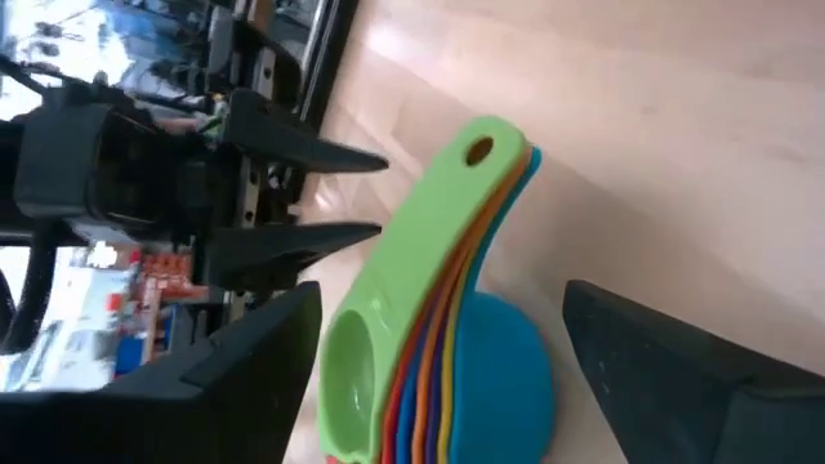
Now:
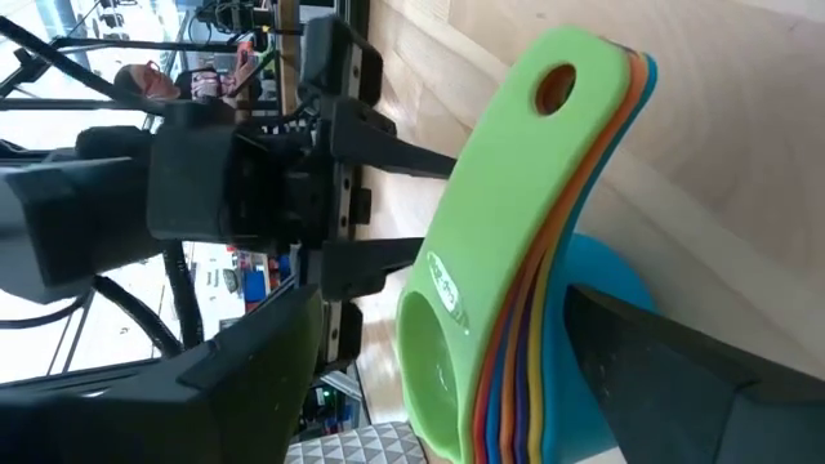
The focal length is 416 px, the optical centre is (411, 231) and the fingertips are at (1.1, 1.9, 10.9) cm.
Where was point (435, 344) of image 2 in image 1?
[357, 366]
